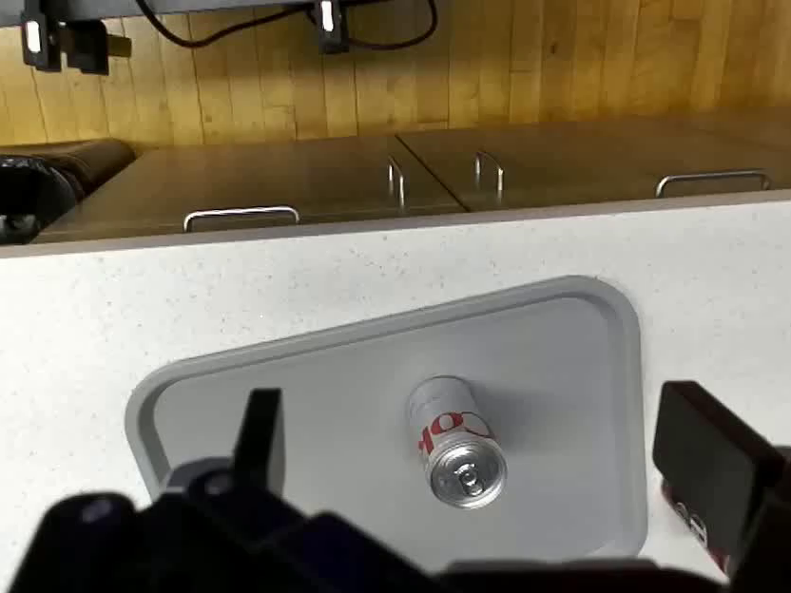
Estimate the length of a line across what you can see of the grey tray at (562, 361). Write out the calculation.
Physical size: about 42.0 cm
Edges: (131, 448), (642, 413)
Apparent size = sqrt((642 - 131)^2 + (448 - 413)^2) = 512 px
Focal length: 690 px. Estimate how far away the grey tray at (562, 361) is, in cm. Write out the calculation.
Distance from the camera = focal length * physical size / apparent size = 690 * 42.0 / 512 = 56.6 cm
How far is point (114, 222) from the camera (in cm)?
72.3
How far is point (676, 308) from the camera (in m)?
0.556
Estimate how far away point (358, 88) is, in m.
1.296
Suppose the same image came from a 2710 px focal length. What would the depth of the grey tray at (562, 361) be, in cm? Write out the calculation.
Distance from the camera = focal length * physical size / apparent size = 2710 * 42.0 / 512 = 222.3 cm
